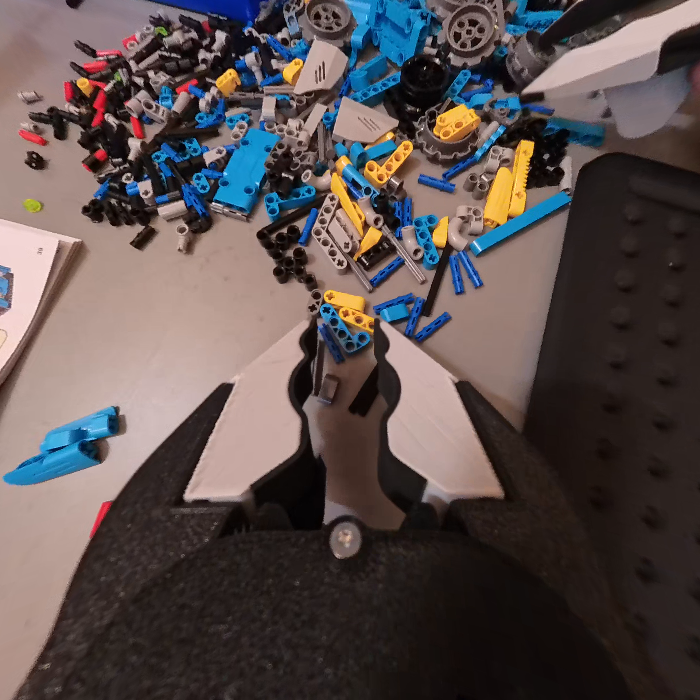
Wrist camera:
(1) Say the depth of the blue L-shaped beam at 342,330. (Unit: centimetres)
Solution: Its depth is about 16.4 centimetres.
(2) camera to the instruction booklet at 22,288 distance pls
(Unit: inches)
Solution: The camera is 6.5 inches from the instruction booklet at 22,288.
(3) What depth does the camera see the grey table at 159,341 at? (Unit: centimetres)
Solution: The grey table at 159,341 sits about 16.5 centimetres away.
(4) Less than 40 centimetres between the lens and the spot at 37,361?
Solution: yes
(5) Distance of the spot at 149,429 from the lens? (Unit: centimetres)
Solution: The spot at 149,429 sits about 15.4 centimetres away.
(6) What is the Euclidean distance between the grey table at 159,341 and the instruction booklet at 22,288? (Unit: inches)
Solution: Around 3.2 inches.
